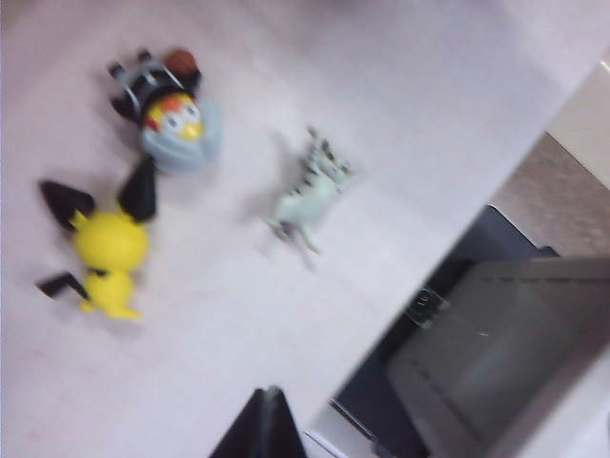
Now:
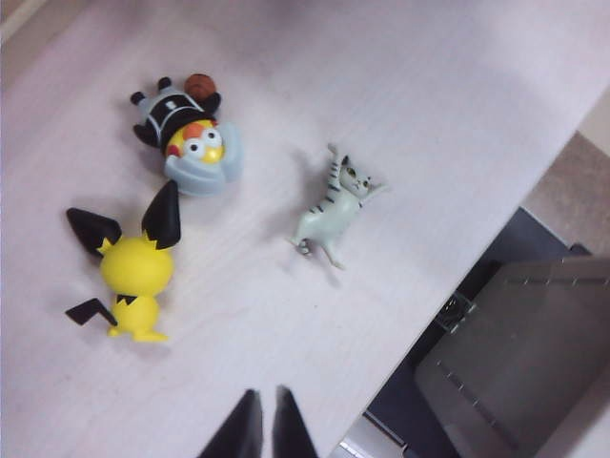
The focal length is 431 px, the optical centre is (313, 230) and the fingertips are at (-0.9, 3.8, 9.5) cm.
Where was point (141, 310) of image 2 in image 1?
[114, 286]
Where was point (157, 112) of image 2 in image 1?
[136, 85]
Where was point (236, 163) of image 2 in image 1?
[216, 142]
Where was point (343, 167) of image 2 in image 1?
[322, 151]
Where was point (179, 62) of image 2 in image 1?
[161, 37]
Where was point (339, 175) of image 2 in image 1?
[318, 158]
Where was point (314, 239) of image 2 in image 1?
[291, 222]
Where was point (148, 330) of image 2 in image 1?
[121, 306]
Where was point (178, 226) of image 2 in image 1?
[154, 203]
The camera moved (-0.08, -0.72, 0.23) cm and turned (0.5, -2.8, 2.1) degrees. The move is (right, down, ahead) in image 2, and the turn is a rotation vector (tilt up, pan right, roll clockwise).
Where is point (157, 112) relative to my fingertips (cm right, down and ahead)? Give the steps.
Same point in image 1: (136, 85)
Lens distortion: small
Corrected for the turn = (136, 85) rotated by (-0.5, 2.8, -2.1) degrees = (156, 98)
Disparity in y = 98 − 112 = -14 px
Pixels from centre = 98 − 230 = -132 px
Depth = (focal length × move down − pixels from centre × move ahead) / disparity = (431 × (-0.72) − (-132) × 0.23) / (-14) = (-310.32 − (-30.36)) / (-14) = -279.96 / (-14) = 20.0 cm
Right of the camera = (x − centre x) × depth / focal length = (157 − 313) × 20.0 / 431 = -7.2 cm
Down from the camera = (y − centre y) × depth / focal length = (112 − 230) × 20.0 / 431 = -5.5 cm
From the fingertips = (right, down, depth) − fingertips = (-7.2, -5.5, 20.0) − (-0.9, 3.8, 9.5) = (-6.3, -9.3, 10.5) cm
Would closing now pinch that exact spot? no
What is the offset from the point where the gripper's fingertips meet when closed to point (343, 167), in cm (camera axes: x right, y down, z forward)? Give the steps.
Same point in image 1: (322, 151)
Lens distortion: small
Corrected for the turn = (322, 151) rotated by (-0.5, 2.8, -2.1) degrees = (340, 154)
Disparity in y = 154 − 167 = -13 px
Pixels from centre = 154 − 230 = -76 px
Depth = (focal length × move down − pixels from centre × move ahead) / disparity = (431 × (-0.72) − (-76) × 0.23) / (-13) = (-310.32 − (-17.48)) / (-13) = -292.84 / (-13) = 22.5 cm
Right of the camera = (x − centre x) × depth / focal length = (343 − 313) × 22.5 / 431 = 1.6 cm
Down from the camera = (y − centre y) × depth / focal length = (167 − 230) × 22.5 / 431 = -3.3 cm
From the fingertips = (right, down, depth) − fingertips = (1.6, -3.3, 22.5) − (-0.9, 3.8, 9.5) = (2.5, -7.1, 13.0) cm
Would closing now pinch that exact spot? no
